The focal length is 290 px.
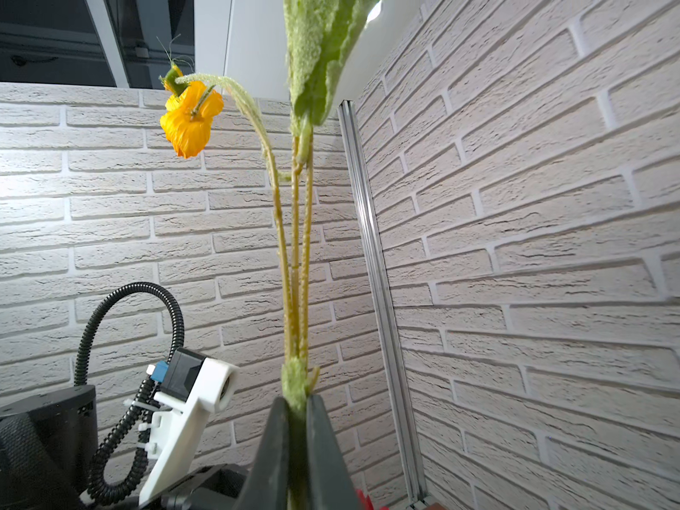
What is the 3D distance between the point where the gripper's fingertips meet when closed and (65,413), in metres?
0.193

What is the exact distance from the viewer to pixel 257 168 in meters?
0.695

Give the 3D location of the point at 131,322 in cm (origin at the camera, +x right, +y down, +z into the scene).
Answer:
(-41.4, 12.6, 51.7)

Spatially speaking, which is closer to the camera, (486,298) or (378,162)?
(486,298)

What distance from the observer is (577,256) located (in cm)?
44.1

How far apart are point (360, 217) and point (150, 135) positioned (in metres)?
0.552

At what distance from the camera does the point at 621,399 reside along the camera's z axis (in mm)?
420

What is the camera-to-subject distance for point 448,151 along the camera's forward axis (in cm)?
59.1

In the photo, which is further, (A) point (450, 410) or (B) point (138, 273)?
(A) point (450, 410)

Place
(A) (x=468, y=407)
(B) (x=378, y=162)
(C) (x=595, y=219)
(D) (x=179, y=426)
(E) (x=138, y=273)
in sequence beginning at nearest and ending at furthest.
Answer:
(D) (x=179, y=426)
(C) (x=595, y=219)
(E) (x=138, y=273)
(A) (x=468, y=407)
(B) (x=378, y=162)

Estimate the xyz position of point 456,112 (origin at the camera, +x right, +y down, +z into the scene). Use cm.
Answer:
(21.1, -24.8, 56.7)

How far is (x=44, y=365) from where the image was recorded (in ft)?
1.454

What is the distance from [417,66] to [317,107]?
0.654 metres

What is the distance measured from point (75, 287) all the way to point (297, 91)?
637 millimetres

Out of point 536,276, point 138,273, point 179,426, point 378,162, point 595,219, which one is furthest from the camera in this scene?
point 378,162

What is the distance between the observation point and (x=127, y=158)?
1.822 ft

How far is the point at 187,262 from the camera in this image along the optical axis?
1.907 feet

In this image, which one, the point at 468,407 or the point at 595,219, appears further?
the point at 468,407

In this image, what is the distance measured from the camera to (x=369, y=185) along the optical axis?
81.9 cm

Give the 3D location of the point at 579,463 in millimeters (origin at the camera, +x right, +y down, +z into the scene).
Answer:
(334, 275, 466)

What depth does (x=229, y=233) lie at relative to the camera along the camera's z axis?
2.086 ft

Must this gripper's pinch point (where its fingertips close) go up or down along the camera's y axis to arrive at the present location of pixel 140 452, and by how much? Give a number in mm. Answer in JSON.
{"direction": "down", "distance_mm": 85}

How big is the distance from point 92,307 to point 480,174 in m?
0.756

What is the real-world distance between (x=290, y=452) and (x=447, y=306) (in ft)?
1.970

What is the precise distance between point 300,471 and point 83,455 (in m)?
0.202

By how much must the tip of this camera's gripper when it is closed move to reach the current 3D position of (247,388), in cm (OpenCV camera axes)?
(-19.0, 22.0, 50.6)

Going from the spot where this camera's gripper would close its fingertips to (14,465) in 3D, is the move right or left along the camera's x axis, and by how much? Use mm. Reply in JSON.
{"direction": "left", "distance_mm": 174}
